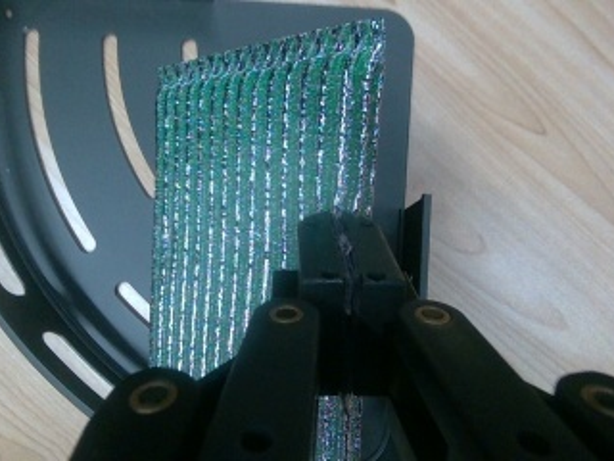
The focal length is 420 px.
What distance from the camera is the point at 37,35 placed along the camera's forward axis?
0.662 ft

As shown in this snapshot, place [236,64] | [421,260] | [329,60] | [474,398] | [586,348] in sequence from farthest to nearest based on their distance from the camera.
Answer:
[586,348], [421,260], [236,64], [329,60], [474,398]

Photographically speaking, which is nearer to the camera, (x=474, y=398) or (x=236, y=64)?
(x=474, y=398)

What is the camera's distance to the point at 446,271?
19.7 centimetres

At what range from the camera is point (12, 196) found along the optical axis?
0.639 feet

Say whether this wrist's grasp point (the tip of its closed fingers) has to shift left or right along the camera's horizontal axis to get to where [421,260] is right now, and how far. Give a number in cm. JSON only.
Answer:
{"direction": "right", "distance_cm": 3.7}

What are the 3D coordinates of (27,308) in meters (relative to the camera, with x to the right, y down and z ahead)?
(-0.119, 0.033, 0.172)

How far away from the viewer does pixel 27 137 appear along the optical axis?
19.8 cm

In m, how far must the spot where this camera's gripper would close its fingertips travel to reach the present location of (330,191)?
0.018

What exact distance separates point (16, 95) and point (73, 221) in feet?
0.230

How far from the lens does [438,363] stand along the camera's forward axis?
61mm

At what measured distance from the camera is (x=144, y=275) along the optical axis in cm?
19.4

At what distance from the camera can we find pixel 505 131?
20.3 cm

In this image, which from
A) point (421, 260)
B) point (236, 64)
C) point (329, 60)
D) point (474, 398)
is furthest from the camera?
point (421, 260)

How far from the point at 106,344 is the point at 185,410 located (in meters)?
0.158

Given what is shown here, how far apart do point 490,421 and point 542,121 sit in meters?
0.194

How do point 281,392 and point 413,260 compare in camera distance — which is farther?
point 413,260

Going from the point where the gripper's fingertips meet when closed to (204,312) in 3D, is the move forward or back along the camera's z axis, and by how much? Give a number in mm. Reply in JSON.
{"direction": "forward", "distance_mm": 34}

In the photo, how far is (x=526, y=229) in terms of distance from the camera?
0.655 feet

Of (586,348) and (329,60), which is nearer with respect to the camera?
(329,60)

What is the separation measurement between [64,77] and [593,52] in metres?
0.261

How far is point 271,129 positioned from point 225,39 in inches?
4.16

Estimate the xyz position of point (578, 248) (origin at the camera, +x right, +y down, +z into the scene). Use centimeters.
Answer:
(12.7, 0.9, 19.9)

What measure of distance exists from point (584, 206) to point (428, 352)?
7.09 inches

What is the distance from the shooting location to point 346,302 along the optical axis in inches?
3.17

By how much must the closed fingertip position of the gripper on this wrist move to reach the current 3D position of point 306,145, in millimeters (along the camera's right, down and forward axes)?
(-5, -31, 7)

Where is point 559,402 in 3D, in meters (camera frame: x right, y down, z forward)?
(0.035, 0.024, 0.059)
